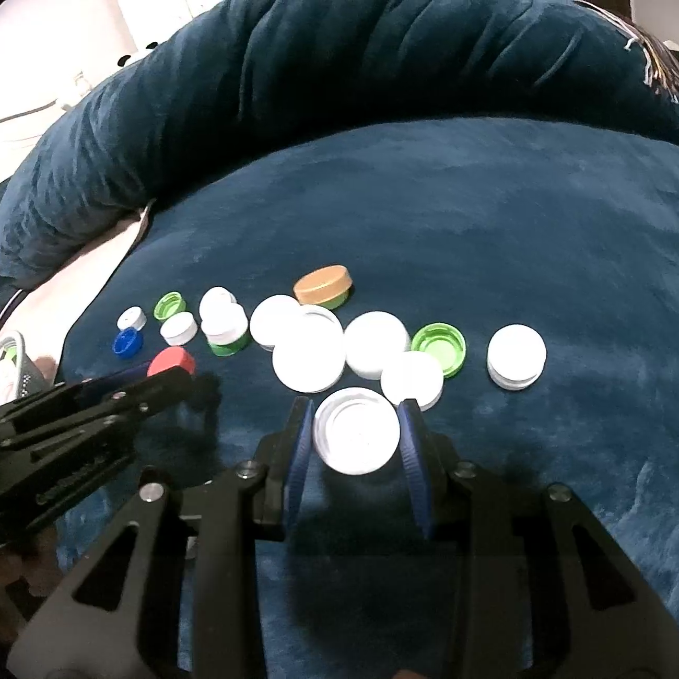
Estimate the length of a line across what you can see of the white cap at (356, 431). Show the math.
Real size ≈ 3.3 cm
Endpoints: (356, 387), (356, 475)
Apparent size = 475 − 387 = 88 px
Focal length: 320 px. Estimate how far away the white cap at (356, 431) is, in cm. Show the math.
Distance = focal length × real size ÷ apparent size = 320 × 3.3 ÷ 88 = 12.0 cm
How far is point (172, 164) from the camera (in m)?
0.395
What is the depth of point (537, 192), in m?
0.250
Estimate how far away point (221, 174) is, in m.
0.449
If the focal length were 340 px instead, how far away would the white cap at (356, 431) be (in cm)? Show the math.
Distance = focal length × real size ÷ apparent size = 340 × 3.3 ÷ 88 = 12.8 cm
